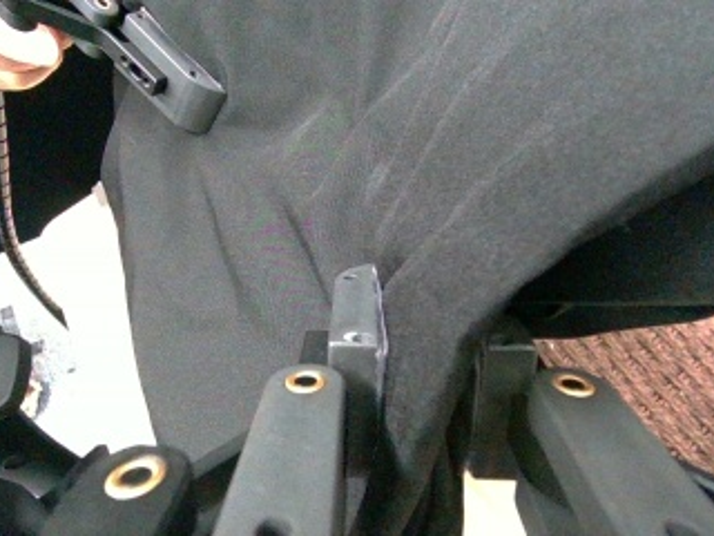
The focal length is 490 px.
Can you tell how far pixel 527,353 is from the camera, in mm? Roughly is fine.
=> 68 millimeters
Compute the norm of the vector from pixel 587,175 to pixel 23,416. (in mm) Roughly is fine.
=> 614 millimeters
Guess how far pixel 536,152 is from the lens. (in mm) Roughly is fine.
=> 68 millimeters
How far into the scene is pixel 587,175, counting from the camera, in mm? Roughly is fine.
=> 63 millimeters
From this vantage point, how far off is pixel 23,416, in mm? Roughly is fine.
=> 512 millimeters
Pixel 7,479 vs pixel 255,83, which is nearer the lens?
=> pixel 255,83
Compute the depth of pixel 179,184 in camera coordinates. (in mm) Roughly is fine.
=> 183 millimeters
